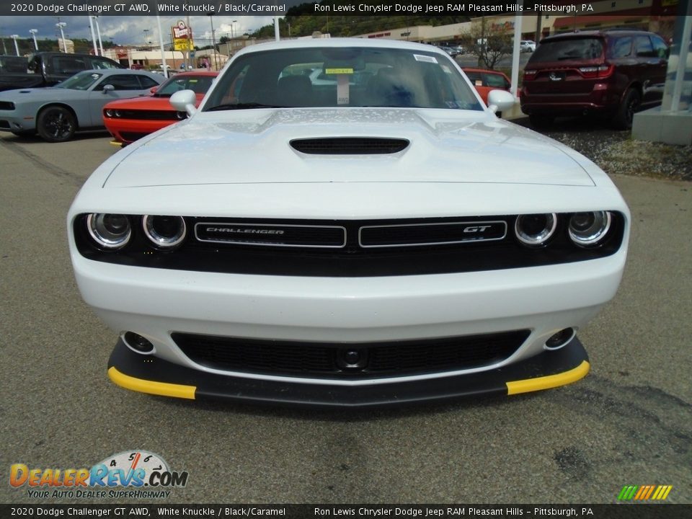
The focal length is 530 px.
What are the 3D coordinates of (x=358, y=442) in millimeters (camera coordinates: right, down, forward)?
(47, 686, 1975)

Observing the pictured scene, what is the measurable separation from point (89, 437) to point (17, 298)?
172cm

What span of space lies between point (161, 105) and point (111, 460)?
7112 millimetres

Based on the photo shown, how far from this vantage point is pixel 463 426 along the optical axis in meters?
2.05

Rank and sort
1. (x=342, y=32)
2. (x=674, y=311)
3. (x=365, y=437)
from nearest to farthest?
(x=365, y=437) < (x=674, y=311) < (x=342, y=32)

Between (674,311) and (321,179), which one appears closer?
(321,179)

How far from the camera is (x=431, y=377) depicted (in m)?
1.80

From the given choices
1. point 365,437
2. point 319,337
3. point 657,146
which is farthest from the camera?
point 657,146

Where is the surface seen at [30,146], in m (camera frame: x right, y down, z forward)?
(-6.28, -2.25, 10.52)

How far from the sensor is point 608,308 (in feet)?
10.2

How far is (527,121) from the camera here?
11078 millimetres

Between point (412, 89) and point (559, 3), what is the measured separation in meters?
18.7

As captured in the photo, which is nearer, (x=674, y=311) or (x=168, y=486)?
(x=168, y=486)

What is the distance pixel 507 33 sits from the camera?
29359 millimetres

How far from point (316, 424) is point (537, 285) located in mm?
1001

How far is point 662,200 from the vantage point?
5.59 meters

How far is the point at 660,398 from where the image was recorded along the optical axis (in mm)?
2238

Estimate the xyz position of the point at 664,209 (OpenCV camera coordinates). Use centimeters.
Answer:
(316, -50, 525)

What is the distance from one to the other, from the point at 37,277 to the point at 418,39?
52.1m

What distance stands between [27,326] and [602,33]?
9.16 meters

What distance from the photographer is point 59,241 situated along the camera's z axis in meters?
4.45

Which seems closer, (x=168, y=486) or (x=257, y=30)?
(x=168, y=486)

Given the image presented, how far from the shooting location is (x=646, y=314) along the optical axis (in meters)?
3.02
